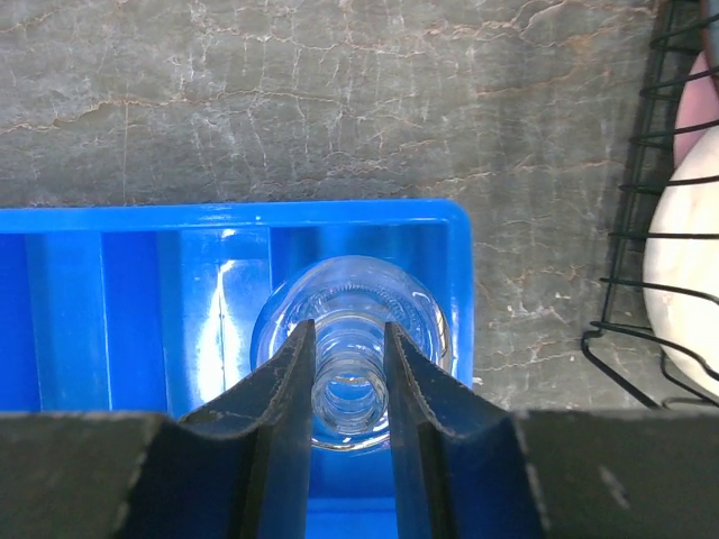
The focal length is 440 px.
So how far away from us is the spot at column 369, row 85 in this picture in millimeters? Roughly 263 mm.
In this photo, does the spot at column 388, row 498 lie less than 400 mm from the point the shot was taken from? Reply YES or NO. YES.
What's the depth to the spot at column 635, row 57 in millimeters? Roughly 261 mm.
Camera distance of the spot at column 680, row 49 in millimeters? Roughly 254 mm.
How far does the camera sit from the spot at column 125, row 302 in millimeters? Roughly 233 mm.
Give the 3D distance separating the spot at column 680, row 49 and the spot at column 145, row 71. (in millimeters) Roughly 316 mm.
